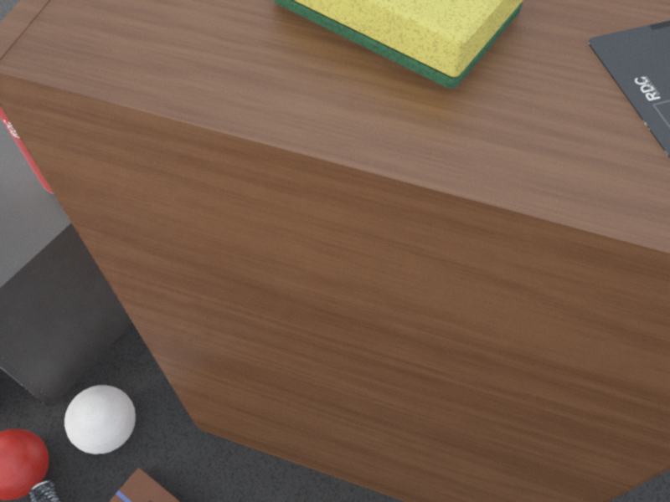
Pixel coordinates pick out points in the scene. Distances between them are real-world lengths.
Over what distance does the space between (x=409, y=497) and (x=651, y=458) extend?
1.130 feet

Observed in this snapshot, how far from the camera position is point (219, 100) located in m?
0.28

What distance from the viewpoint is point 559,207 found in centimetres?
25.1

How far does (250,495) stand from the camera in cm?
72.8

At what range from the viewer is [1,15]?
1120 mm

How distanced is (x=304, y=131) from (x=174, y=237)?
12.8cm

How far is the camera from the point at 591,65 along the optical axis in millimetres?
289

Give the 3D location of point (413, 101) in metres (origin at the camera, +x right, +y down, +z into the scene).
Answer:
(0.033, -0.062, 0.278)

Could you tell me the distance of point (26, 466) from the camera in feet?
2.26

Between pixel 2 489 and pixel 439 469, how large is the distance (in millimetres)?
444

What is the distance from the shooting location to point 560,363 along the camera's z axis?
0.34 m

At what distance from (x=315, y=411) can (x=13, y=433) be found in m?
0.36

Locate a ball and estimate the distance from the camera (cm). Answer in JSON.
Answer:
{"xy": [100, 419], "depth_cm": 69.9}

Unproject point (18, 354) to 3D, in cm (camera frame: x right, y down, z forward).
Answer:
(-31.9, 10.4, 67.4)

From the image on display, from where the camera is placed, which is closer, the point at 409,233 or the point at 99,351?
the point at 409,233

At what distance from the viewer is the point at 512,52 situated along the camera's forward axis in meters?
0.29

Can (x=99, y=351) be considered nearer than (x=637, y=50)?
No
